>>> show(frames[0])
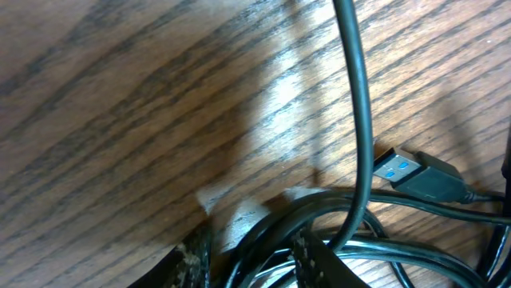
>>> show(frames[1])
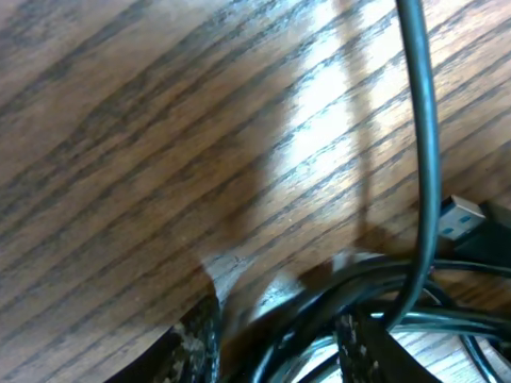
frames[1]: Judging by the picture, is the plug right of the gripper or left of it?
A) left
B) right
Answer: B) right
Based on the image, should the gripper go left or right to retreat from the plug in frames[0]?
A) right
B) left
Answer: B) left
